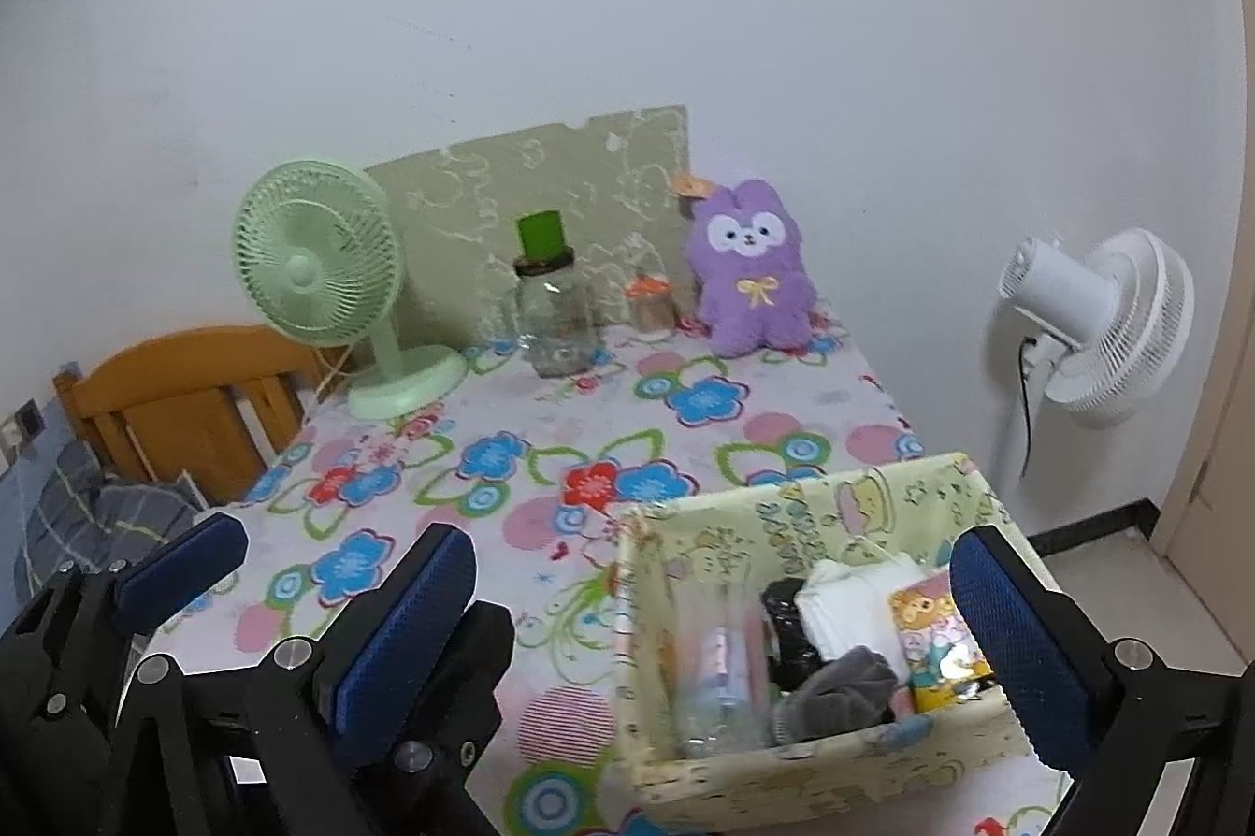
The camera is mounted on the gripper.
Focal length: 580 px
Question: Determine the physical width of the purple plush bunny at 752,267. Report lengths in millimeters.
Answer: 130 mm.

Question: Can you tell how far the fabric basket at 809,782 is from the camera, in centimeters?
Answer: 17.4 cm.

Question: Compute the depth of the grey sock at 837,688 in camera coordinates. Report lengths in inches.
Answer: 7.9 in.

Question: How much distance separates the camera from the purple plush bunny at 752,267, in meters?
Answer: 0.637 m.

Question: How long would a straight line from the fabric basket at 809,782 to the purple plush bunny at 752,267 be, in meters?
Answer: 0.534 m.

